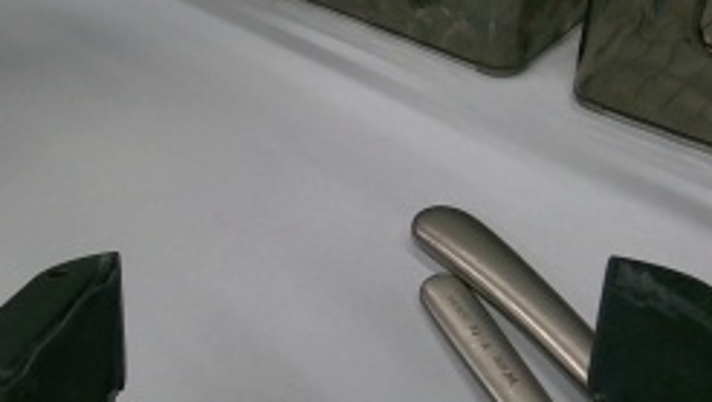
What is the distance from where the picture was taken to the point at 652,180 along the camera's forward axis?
0.192 metres

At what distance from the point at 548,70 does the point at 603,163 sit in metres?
0.051

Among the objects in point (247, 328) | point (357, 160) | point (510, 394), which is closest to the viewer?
point (510, 394)

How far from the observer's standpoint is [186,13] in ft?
0.990

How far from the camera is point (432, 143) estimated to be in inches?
8.43

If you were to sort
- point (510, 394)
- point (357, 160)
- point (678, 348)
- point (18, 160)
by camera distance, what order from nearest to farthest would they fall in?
point (678, 348)
point (510, 394)
point (357, 160)
point (18, 160)

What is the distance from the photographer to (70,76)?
0.272 meters

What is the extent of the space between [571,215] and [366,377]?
7.7cm

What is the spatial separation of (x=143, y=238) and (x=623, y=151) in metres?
0.151

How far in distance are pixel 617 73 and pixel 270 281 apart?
12.4cm

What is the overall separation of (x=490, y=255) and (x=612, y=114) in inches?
3.08

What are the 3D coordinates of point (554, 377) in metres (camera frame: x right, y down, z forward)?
(0.045, 0.041, 0.148)

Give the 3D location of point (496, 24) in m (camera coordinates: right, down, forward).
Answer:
(0.047, -0.060, 0.224)

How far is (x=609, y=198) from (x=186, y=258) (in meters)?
0.125

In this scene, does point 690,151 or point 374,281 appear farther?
point 690,151

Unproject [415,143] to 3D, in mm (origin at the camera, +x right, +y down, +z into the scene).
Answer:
(19, -19, 215)

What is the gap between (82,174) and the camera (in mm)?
221

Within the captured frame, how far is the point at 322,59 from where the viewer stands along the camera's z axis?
0.848ft

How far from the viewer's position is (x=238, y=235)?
0.192 meters

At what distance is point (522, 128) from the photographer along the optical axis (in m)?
0.214

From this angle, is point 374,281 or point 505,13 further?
point 505,13

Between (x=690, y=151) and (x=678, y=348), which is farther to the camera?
(x=690, y=151)

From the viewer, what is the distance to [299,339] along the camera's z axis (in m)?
0.162
